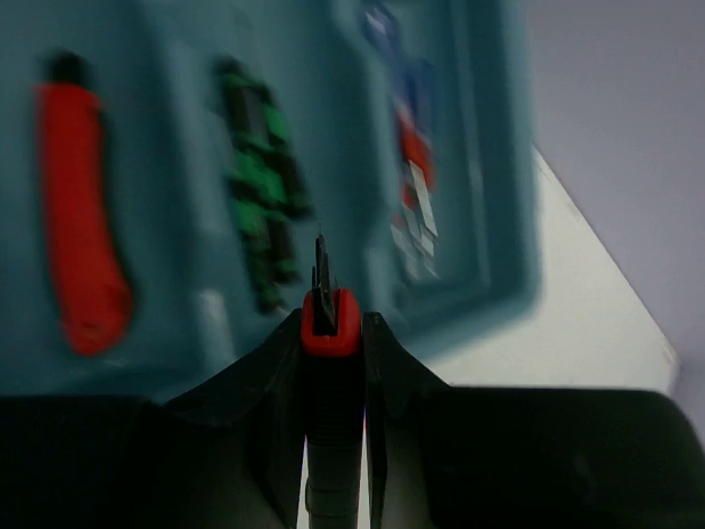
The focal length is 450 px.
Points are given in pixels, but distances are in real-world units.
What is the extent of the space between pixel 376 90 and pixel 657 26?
238 mm

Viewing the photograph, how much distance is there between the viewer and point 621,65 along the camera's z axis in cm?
38.3

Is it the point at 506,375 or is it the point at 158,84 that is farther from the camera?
the point at 506,375

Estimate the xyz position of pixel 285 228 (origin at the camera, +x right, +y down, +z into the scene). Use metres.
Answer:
(-0.046, -0.025, 0.306)

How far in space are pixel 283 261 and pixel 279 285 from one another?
17 millimetres

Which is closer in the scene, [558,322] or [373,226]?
[373,226]

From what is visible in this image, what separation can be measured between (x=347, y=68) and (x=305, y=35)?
0.124ft

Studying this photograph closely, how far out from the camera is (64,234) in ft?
0.75

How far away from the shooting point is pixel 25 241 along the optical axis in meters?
0.22

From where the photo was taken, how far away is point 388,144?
29.5 centimetres

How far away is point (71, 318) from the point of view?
9.14 inches

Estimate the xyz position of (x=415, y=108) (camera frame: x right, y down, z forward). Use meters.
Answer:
(0.051, -0.126, 0.360)

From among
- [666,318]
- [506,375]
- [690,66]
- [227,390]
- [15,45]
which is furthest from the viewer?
[666,318]

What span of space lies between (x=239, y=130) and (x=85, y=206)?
10.3cm

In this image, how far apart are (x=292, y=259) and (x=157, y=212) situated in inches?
3.71

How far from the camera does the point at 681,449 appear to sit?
0.102ft

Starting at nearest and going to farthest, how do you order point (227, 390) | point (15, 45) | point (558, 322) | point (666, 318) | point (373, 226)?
1. point (227, 390)
2. point (15, 45)
3. point (373, 226)
4. point (558, 322)
5. point (666, 318)

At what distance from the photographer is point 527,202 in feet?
1.17

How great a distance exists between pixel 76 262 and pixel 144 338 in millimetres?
55

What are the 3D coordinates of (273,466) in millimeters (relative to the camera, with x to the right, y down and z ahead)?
(-16, 41, 89)

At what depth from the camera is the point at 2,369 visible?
0.22 meters

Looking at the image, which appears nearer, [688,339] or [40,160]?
[40,160]

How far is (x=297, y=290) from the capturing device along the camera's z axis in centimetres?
31.7
